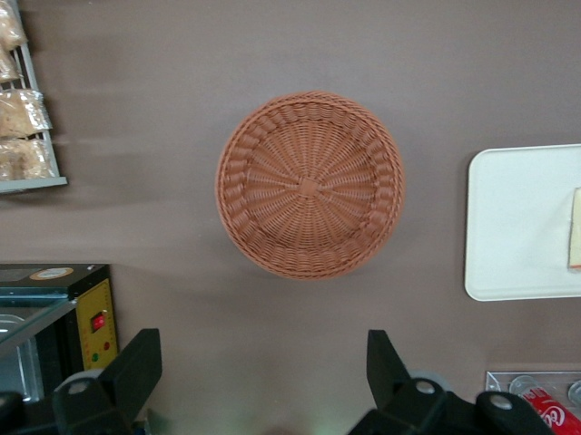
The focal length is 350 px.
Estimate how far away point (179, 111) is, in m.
0.585
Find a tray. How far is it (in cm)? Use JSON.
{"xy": [517, 227], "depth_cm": 60.2}
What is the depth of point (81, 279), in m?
0.552
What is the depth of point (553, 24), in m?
0.543
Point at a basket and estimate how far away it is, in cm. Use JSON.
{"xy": [310, 186], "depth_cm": 58.7}
